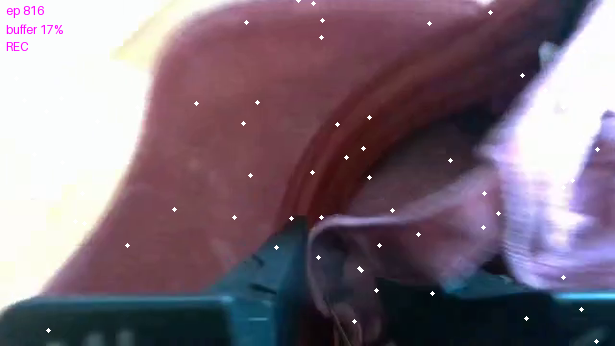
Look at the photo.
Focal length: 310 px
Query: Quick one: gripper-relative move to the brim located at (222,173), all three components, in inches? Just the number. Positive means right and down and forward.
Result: -2.0, -0.4, +1.1
